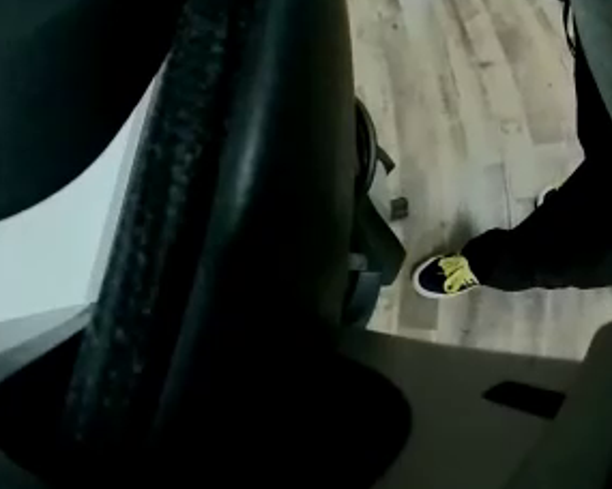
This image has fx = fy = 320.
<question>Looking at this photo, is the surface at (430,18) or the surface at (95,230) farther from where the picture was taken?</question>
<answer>surface at (430,18)</answer>
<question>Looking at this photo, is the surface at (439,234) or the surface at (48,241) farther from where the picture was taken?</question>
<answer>surface at (439,234)</answer>
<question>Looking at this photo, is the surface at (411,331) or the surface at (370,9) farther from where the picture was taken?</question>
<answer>surface at (370,9)</answer>
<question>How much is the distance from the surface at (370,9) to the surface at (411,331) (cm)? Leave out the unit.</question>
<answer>113.6</answer>
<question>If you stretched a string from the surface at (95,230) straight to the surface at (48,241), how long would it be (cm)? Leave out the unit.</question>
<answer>12.3</answer>
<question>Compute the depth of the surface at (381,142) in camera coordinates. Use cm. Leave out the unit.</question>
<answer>107.6</answer>
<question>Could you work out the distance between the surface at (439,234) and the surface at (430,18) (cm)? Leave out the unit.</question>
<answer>76.0</answer>
